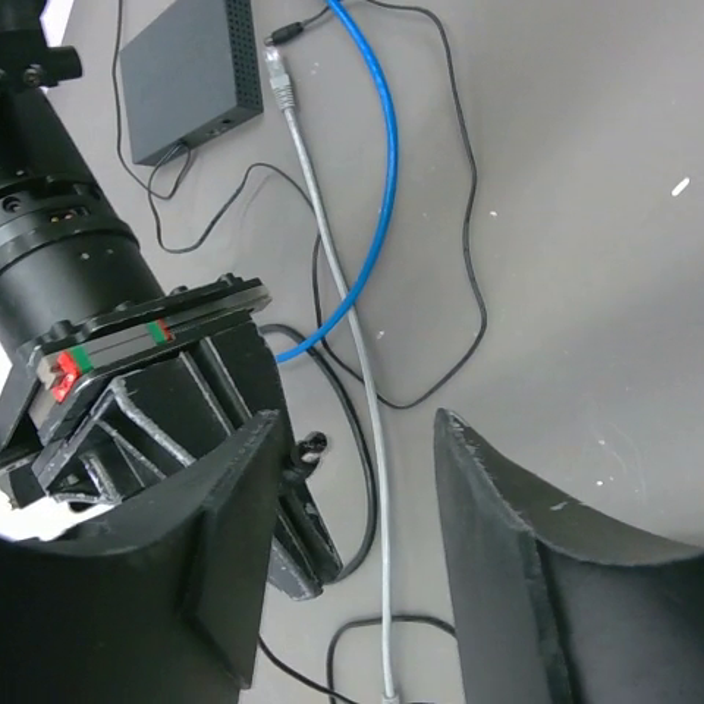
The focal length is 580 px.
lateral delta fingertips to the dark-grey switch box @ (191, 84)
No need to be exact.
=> 0.13 meters to the left, approximately.
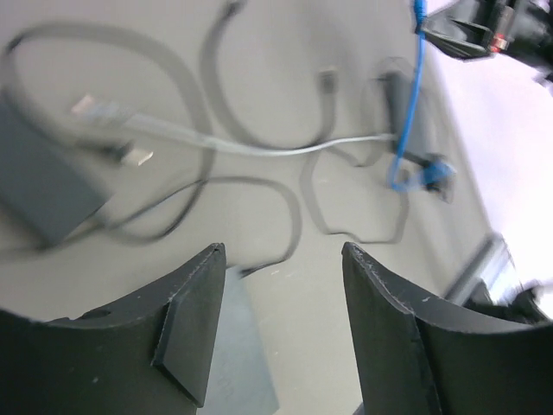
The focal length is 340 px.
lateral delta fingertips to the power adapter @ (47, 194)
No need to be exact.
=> 0.17 meters to the left, approximately.
